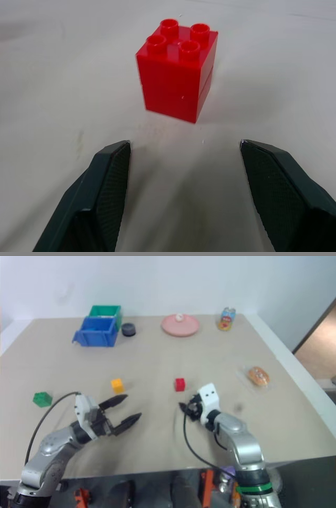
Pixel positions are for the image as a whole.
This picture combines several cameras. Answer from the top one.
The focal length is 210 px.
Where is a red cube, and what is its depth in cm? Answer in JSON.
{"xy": [178, 76], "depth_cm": 9.5}
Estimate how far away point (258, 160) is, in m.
0.09
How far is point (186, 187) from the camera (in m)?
0.09
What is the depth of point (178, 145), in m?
0.11
